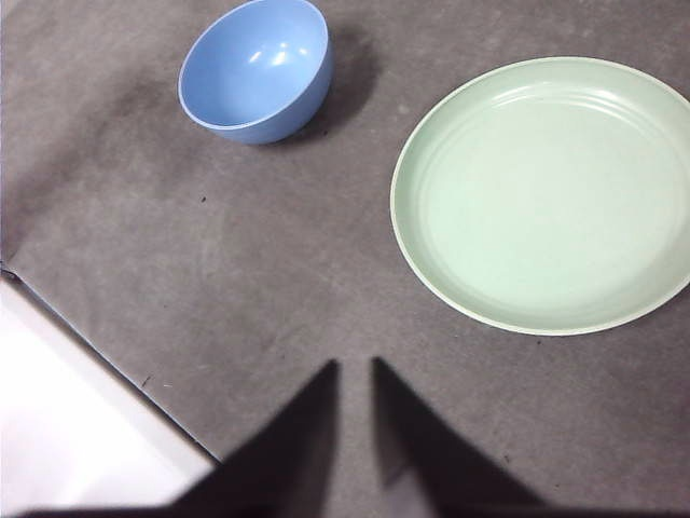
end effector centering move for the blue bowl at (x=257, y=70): Left by 9.0 cm; up by 7.0 cm.
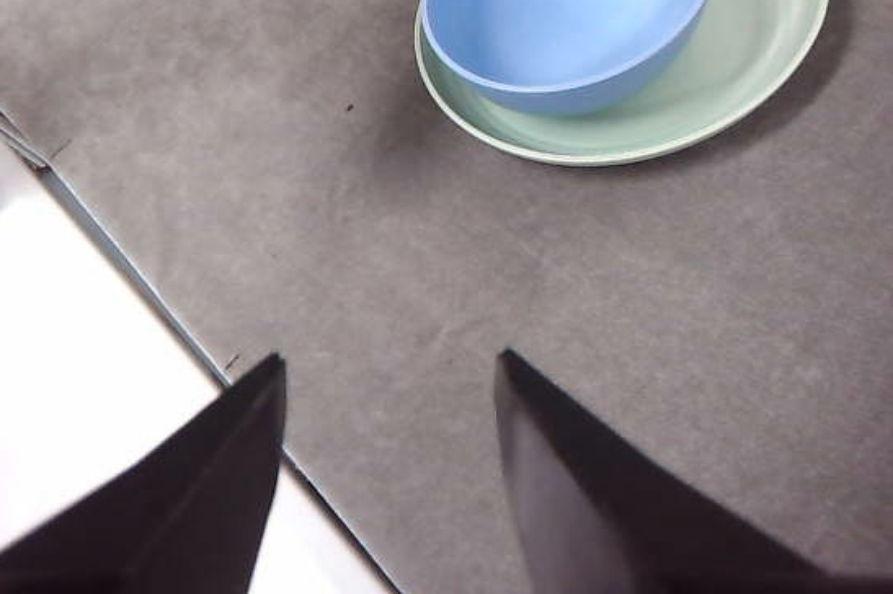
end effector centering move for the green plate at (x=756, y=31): Right by 17.7 cm; up by 1.9 cm.
